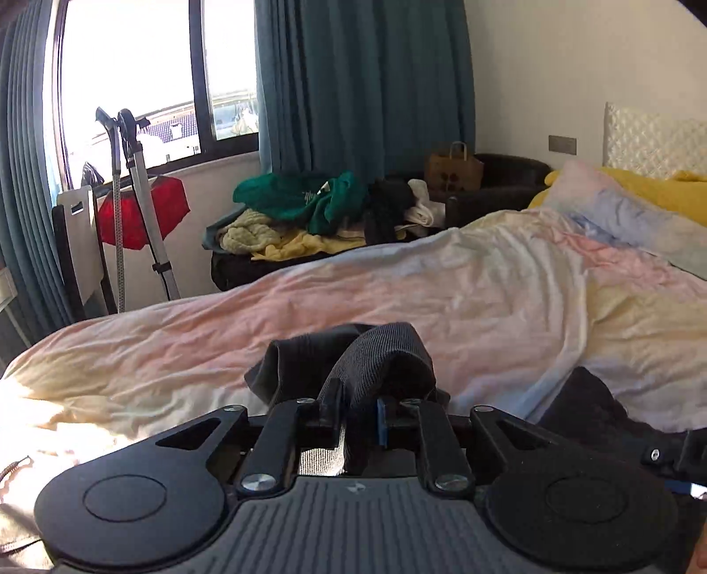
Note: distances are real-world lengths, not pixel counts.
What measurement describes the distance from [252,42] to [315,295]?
167.8 centimetres

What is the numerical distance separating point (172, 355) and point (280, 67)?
1495 millimetres

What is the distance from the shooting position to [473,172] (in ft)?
5.194

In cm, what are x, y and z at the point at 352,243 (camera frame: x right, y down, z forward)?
(-1.2, -25.0, 129.2)

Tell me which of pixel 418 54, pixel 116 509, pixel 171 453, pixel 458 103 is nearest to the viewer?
pixel 116 509

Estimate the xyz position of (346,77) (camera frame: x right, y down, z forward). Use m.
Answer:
(-0.049, -1.190, 1.407)

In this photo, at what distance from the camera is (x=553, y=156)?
1405mm

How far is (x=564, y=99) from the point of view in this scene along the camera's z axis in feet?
3.838

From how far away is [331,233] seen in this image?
1348 mm

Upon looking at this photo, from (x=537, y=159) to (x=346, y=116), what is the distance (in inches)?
42.36

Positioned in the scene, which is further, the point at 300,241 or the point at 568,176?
the point at 300,241

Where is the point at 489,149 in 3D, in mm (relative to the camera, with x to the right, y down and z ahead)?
(858, -1016, 1825)

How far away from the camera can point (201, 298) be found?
1.665 ft

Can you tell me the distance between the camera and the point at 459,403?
30.6 centimetres

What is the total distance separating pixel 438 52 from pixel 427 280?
6.195ft

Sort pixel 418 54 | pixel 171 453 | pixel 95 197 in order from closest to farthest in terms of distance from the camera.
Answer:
pixel 171 453 → pixel 95 197 → pixel 418 54

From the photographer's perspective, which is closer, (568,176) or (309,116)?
(568,176)

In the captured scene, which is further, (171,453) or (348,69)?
(348,69)

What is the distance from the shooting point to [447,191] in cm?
167.4

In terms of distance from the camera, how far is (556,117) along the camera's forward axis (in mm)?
1270

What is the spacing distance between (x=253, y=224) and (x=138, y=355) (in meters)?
1.066

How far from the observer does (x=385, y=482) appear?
61 millimetres

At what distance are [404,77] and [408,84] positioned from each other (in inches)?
2.01
